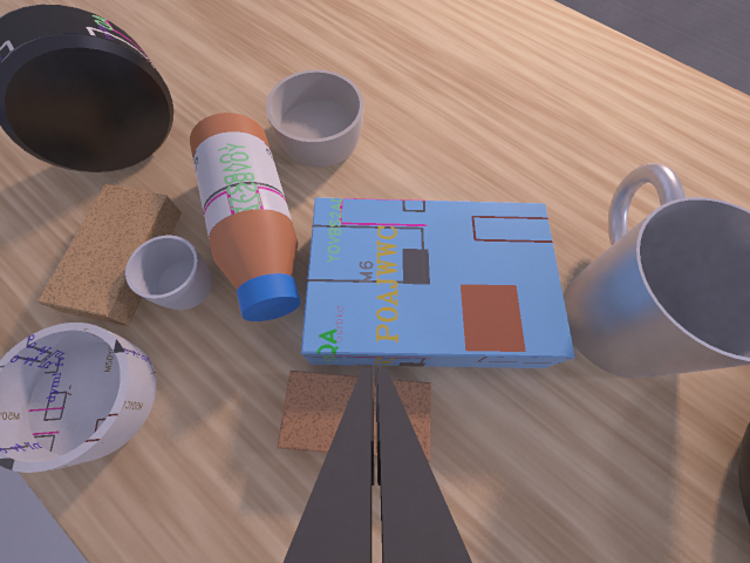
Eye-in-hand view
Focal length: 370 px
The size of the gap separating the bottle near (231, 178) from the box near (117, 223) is 2.0 cm.
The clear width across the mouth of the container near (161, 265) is 3.3 cm.
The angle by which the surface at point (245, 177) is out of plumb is 73°.
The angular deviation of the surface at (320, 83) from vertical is 4°.
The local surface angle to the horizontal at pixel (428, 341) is 0°.
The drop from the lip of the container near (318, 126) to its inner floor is 2.1 cm.
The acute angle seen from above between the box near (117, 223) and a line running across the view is 79°.
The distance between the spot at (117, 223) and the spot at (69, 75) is 7.6 cm.
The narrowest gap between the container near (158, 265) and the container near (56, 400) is 2.2 cm.
